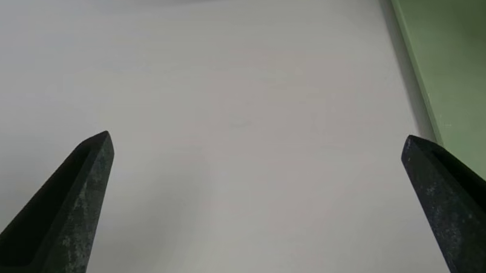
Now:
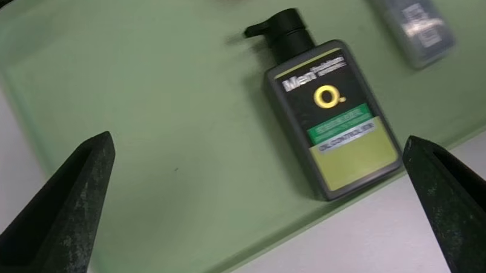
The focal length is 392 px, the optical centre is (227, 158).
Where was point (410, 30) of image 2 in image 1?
out of view
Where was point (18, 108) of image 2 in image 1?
[387, 3]
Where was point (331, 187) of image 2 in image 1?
out of view
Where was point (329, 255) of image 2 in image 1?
out of view
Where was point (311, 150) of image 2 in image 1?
out of view
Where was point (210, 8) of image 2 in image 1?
out of view
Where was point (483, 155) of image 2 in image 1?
out of view
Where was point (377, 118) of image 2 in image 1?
out of view
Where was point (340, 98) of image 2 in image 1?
out of view
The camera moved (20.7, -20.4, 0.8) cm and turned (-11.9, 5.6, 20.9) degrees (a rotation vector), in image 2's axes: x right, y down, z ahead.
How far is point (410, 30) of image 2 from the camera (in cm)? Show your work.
Same point in image 1: out of view, so can't triangulate
Depth by eye ~ 29.3 cm
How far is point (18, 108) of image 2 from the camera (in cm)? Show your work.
Same point in image 1: (387, 3)
Lens distortion: small
Without the rotation = (387, 3) rotated by (11.9, -5.6, -20.9) degrees = (275, -140)
Disparity in x = 275 - 18 = 257 px
Pixels from centre = 275 - 227 = 48 px
Depth = (focal length * move right - pixels from centre * move ahead) / disparity = (392 * 20.7 - 48 * 0.8) / 257 = (8114.4 - 38.4) / 257 = 8076 / 257 = 31.4 cm
